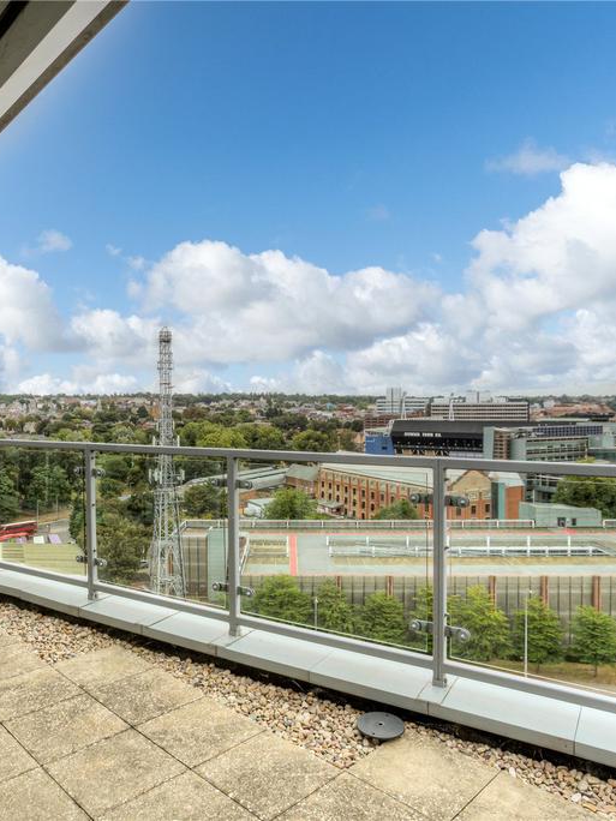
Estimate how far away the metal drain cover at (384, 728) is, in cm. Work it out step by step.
Edge pixels: (356, 727), (405, 727)
True span ≈ 22.0 cm
Apparent span = 405 − 356 = 49 px
Focal length ≈ 570 px
Distance = focal length × true span ÷ apparent span = 570 × 22.0 ÷ 49 = 255.9 cm
